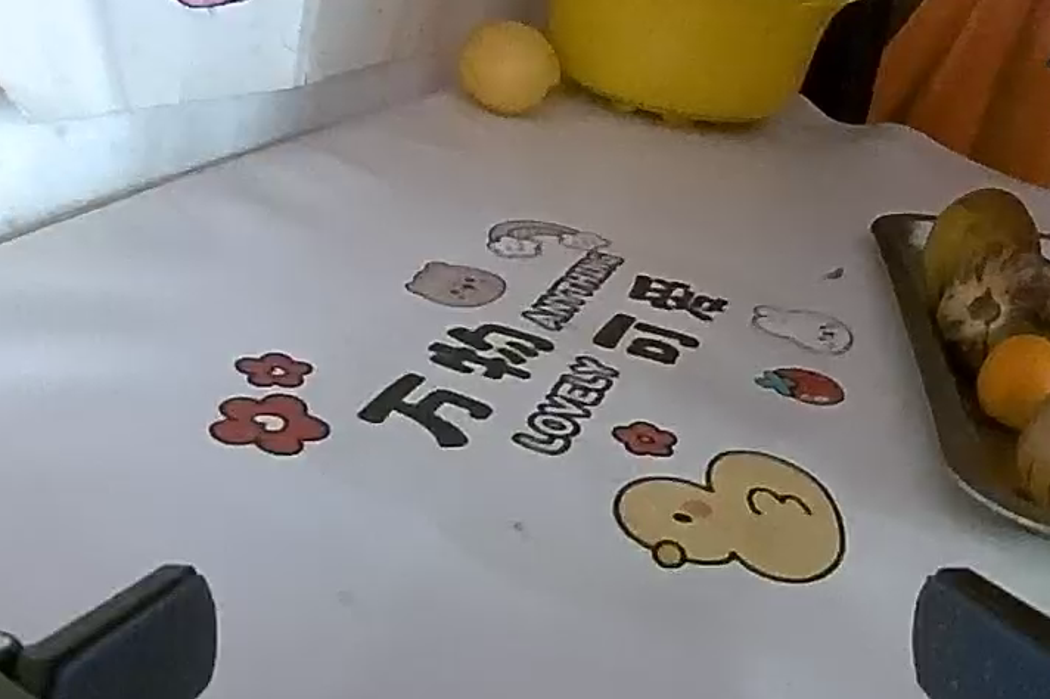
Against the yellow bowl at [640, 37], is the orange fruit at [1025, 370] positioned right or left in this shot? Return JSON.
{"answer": "right"}

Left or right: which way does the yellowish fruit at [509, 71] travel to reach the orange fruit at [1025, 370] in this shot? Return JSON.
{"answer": "right"}

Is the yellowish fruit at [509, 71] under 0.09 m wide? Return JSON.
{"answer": true}

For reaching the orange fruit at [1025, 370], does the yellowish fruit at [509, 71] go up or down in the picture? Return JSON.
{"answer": "down"}

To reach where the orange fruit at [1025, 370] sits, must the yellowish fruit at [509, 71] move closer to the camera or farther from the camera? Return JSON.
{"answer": "closer"}

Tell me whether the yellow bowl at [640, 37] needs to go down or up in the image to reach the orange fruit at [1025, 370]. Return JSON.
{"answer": "down"}

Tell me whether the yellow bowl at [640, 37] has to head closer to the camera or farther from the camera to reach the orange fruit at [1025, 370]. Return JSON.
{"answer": "closer"}

